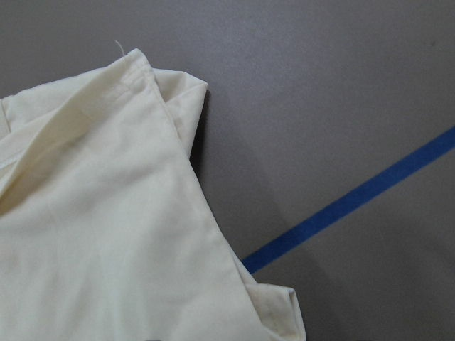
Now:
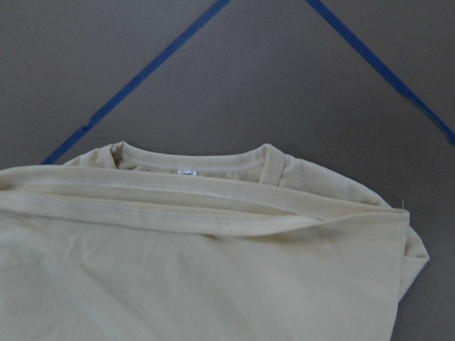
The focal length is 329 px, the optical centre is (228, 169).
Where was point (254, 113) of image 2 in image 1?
out of view
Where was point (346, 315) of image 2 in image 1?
out of view
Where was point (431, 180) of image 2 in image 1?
out of view
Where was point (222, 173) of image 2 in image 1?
out of view
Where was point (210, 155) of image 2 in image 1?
out of view
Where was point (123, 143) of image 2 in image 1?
out of view
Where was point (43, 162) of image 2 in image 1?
out of view
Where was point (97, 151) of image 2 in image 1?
out of view
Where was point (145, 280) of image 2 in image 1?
out of view
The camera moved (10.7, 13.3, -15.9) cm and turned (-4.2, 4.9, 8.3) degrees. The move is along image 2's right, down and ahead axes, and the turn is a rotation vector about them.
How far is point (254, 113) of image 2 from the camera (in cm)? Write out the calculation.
Match in image 1: out of view, so can't triangulate
Depth by eye ≈ 33.3 cm
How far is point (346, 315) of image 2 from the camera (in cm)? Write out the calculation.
Match in image 1: out of view, so can't triangulate
Depth by eye ≈ 30.1 cm
